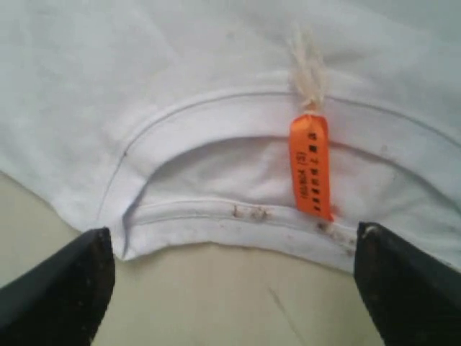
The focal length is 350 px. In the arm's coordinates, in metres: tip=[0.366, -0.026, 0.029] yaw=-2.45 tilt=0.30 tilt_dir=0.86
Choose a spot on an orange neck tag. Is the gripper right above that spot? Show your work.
Orange neck tag: pixel (311, 167)
Going straight down, the gripper lands at: (260, 192)
Gap right in the picture ≈ 0.021 m
Gap up in the picture ≈ 0.021 m
Picture right, in the arm's axes = (cos(yaw), sin(yaw)) = (cos(-2.45), sin(-2.45)) = (-0.770, -0.638)
Picture up, in the arm's axes = (-sin(yaw), cos(yaw)) = (0.638, -0.770)
Move = gap right × picture right + gap up × picture up = 0.021 × (-0.770, -0.638) + 0.021 × (0.638, -0.770) = (-0.003, -0.030) m
Target = tip + move = (0.366, -0.026) + (-0.003, -0.030) = (0.363, -0.056) m
Length of the move = √((-0.003)² + (-0.030)²) = 0.030 m
Lined up (within 0.02 m)? 0.030 ≥ 0.02, so no
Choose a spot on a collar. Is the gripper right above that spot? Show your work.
Collar: pixel (217, 215)
Going straight down, the gripper lands at: (260, 192)
Gap right in the picture ≈ -0.021 m
Gap up in the picture ≈ -0.016 m
Picture right, in the arm's axes = (cos(yaw), sin(yaw)) = (cos(-2.45), sin(-2.45)) = (-0.770, -0.638)
Picture up, in the arm's axes = (-sin(yaw), cos(yaw)) = (0.638, -0.770)
Move = gap right × picture right + gap up × picture up = -0.021 × (-0.770, -0.638) + (-0.016) × (0.638, -0.770) = (0.006, 0.026) m
Target = tip + move = (0.366, -0.026) + (0.006, 0.026) = (0.372, 0.000) m
Length of the move = √(0.006² + 0.026²) = 0.027 m
Lined up (within 0.02 m)? 0.027 ≥ 0.02, so no
